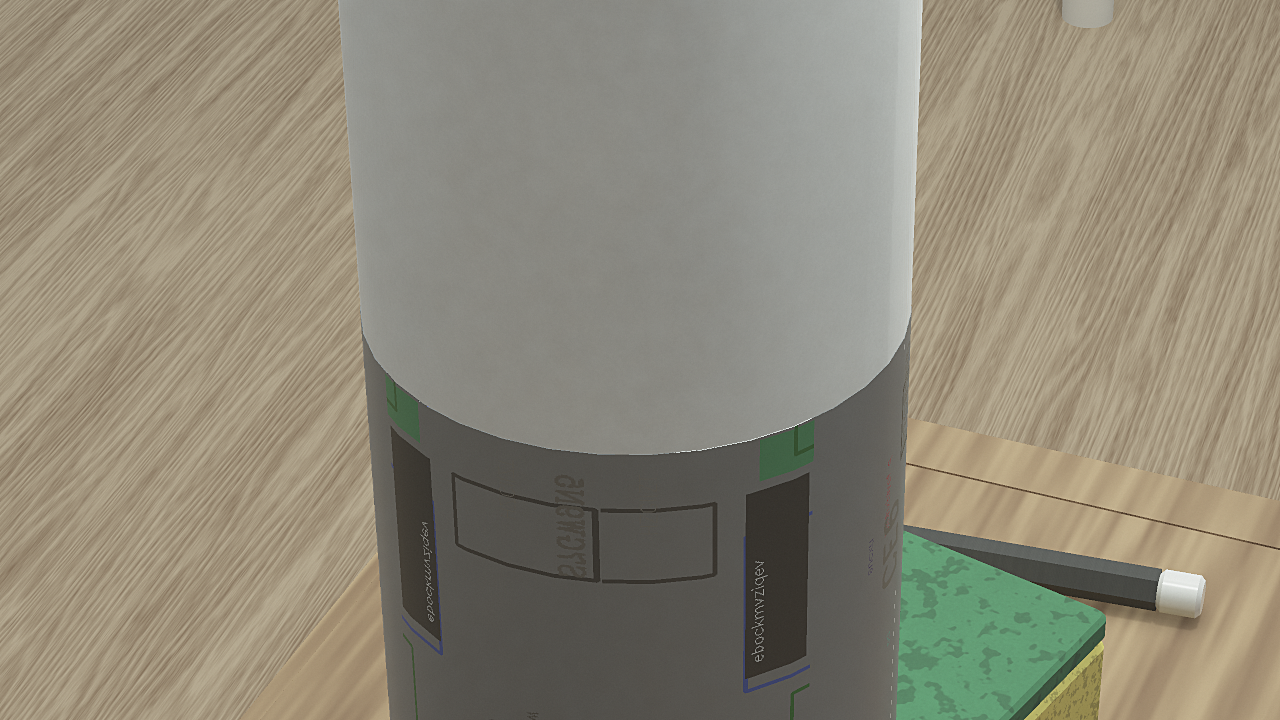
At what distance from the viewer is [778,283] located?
47.4 cm

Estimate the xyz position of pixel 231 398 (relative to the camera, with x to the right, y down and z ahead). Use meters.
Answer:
(-0.188, 0.018, 1.495)

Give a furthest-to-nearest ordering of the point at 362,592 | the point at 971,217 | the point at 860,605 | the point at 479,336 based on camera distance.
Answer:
the point at 971,217 → the point at 362,592 → the point at 860,605 → the point at 479,336

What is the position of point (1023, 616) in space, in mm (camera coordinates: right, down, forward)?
(76, 51, 644)

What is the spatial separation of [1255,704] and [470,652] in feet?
0.732

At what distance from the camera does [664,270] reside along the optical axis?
467mm

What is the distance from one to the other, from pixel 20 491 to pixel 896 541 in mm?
958

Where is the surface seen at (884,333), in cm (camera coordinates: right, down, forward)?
(3.8, -0.4, 49.9)

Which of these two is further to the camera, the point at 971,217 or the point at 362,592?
the point at 971,217

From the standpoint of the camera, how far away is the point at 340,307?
1558mm

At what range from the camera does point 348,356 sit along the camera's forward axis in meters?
1.523

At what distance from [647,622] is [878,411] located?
4.9 cm

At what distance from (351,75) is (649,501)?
0.255 feet

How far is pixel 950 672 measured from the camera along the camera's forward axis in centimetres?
63.0

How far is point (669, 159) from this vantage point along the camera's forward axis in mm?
457

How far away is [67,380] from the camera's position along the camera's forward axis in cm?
150.9

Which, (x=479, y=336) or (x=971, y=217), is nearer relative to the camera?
(x=479, y=336)

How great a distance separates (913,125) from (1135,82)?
1267 mm

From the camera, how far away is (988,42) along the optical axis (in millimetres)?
1773

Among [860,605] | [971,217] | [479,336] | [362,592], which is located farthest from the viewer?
[971,217]

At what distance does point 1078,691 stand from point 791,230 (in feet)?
0.669

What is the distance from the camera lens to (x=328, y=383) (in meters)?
1.504

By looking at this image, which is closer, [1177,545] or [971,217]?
[1177,545]
